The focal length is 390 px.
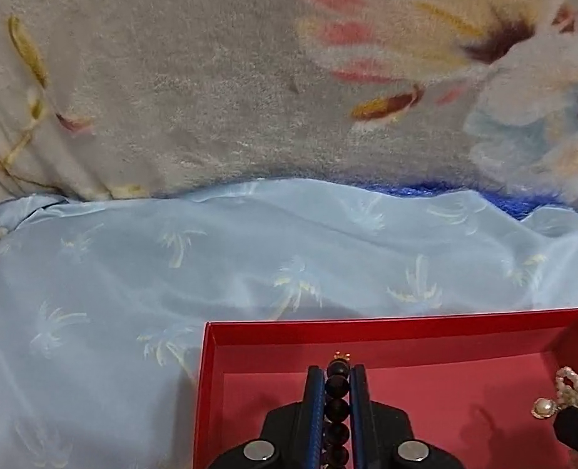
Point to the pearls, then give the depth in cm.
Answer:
(570,393), 14.1 cm

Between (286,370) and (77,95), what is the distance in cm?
26.6

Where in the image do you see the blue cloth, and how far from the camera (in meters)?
[86, 339], 0.221 meters

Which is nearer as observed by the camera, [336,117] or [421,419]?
[421,419]

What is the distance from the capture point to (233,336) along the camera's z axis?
19.6cm

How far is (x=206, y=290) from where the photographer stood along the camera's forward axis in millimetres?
255

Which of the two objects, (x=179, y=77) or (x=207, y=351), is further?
(x=179, y=77)

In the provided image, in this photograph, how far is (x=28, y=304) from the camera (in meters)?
0.235

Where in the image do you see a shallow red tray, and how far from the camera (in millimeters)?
(398, 334), 200 millimeters

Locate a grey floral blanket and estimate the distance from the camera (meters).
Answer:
[336,27], 0.230 meters

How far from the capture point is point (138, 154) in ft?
1.035

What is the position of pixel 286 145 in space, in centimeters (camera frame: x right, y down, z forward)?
(-0.3, -7.4, 31.3)

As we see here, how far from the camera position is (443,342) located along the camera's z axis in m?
0.208

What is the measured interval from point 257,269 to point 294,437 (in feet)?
0.630

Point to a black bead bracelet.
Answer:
(337, 433)

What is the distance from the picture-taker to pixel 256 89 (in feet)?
0.894

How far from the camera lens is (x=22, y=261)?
268 mm

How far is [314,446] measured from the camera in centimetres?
7.0

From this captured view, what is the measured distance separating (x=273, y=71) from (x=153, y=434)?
24.6 cm

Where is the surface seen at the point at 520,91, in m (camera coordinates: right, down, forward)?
(0.174, -0.117, 0.244)

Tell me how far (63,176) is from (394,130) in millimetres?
307
